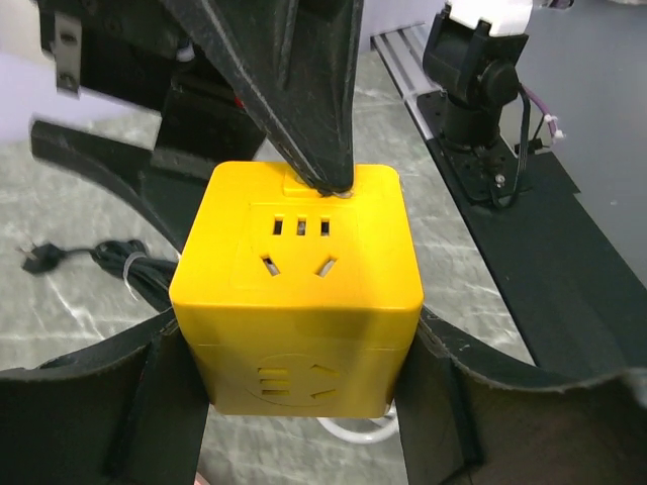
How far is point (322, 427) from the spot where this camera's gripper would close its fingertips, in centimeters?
22.1

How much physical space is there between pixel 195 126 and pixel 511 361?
0.165 meters

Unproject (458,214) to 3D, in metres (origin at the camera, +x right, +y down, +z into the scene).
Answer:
(0.147, -0.033, 0.427)

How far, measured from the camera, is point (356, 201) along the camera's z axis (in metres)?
0.112

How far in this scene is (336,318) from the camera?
89 mm

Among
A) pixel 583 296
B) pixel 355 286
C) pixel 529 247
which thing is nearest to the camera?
pixel 355 286

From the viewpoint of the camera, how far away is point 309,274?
9.3cm

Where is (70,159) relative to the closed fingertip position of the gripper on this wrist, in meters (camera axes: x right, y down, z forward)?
(-0.110, -0.057, 0.030)

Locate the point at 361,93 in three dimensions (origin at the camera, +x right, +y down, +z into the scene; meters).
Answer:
(0.057, -0.222, 0.577)

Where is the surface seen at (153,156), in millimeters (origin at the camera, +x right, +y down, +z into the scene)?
(-81, -43, 189)

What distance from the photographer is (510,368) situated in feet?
0.244

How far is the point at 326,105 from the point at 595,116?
499 millimetres

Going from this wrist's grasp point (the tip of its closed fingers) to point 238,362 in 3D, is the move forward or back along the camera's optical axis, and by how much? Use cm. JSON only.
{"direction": "back", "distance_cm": 4.6}

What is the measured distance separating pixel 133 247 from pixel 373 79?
1.347 ft

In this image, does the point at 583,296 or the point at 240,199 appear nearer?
the point at 240,199

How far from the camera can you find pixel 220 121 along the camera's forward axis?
18.8cm

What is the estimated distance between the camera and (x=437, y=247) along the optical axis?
0.409 metres

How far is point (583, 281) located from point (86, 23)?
408 mm

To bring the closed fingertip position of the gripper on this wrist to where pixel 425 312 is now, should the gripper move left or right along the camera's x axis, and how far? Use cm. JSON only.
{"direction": "right", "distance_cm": 3.5}

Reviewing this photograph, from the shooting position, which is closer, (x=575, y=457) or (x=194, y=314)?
(x=575, y=457)

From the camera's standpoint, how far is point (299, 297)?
0.088 m

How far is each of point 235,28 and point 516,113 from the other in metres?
0.488

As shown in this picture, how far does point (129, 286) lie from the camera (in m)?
0.436

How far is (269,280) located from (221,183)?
0.041m

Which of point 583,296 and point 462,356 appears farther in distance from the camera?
point 583,296

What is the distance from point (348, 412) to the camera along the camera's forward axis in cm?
12.3

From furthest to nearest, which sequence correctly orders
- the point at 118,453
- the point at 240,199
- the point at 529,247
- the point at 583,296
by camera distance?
the point at 529,247 → the point at 583,296 → the point at 240,199 → the point at 118,453
